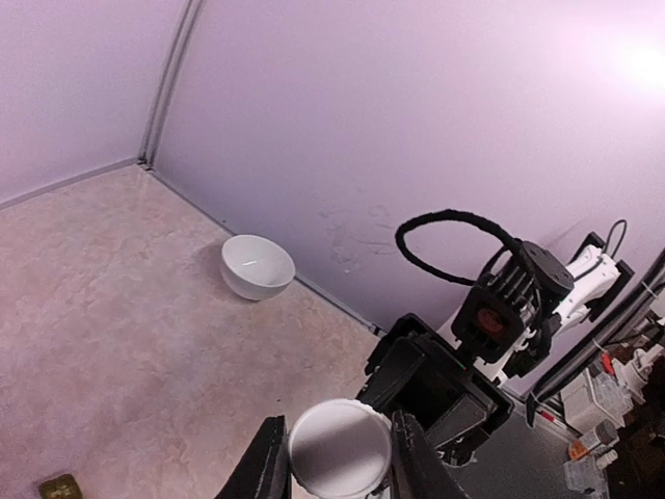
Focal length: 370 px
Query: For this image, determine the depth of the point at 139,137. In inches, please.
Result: 28.3 in
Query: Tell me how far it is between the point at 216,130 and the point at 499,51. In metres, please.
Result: 0.550 m
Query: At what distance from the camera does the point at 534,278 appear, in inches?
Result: 6.5 in
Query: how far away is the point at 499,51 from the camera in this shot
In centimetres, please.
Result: 47.4 cm
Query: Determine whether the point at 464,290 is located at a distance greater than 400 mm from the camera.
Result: Yes
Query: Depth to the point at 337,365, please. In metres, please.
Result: 0.549 m
